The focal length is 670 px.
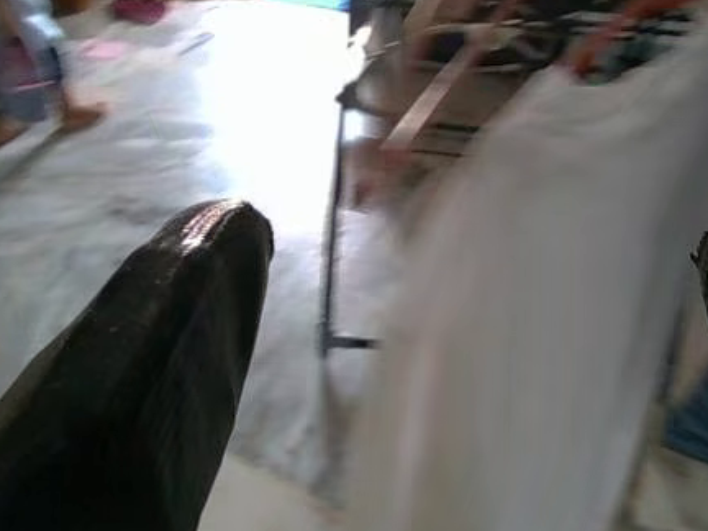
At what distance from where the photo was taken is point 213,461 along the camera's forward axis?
0.084 m

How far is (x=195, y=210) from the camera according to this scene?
97mm

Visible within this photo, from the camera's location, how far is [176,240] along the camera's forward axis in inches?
3.28

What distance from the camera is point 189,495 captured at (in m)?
0.077

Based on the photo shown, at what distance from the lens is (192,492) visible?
7.7 cm

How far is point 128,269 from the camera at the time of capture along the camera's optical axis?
77 mm

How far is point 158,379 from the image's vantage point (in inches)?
2.57

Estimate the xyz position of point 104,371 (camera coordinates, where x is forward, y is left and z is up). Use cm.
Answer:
(6.2, 2.2, -0.9)

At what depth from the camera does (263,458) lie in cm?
99.3

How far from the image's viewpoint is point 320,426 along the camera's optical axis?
1031mm
